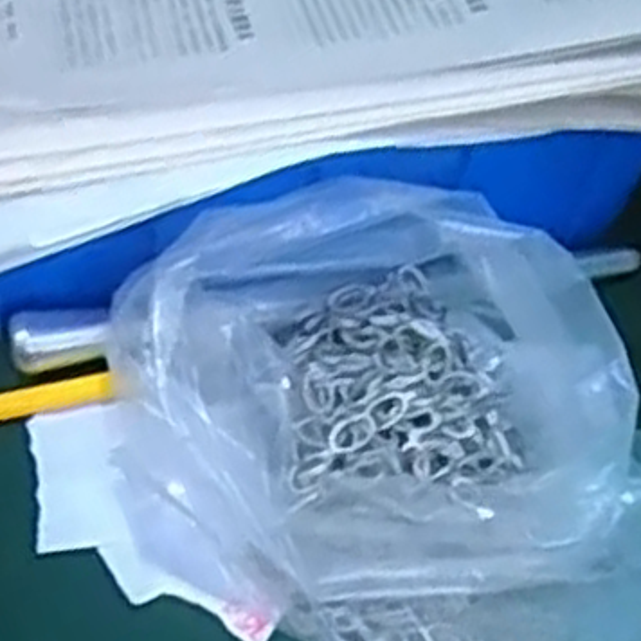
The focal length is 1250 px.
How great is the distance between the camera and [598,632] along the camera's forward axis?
39.1 centimetres

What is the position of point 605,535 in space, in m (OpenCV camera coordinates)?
(0.090, 0.068, 0.400)

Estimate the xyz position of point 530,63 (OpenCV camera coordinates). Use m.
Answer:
(0.062, -0.077, 0.373)

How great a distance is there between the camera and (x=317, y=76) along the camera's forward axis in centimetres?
37.1

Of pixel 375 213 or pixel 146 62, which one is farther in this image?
pixel 375 213

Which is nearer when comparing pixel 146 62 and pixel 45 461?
pixel 146 62

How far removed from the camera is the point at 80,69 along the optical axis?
363mm

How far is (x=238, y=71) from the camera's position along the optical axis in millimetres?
372

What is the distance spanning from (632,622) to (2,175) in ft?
0.770

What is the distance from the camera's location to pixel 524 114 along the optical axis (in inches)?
15.16

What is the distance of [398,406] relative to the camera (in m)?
0.397

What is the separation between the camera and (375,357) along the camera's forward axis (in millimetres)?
408

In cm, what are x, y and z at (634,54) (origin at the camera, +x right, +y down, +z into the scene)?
(9.5, -8.1, 38.0)

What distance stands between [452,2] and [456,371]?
0.118 metres

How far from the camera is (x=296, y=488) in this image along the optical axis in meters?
0.387

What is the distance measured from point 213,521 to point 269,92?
0.133m

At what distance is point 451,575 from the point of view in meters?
0.385

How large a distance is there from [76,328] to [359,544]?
0.122 meters

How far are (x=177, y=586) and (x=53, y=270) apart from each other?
4.52 inches

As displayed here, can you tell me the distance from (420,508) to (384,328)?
0.212 feet
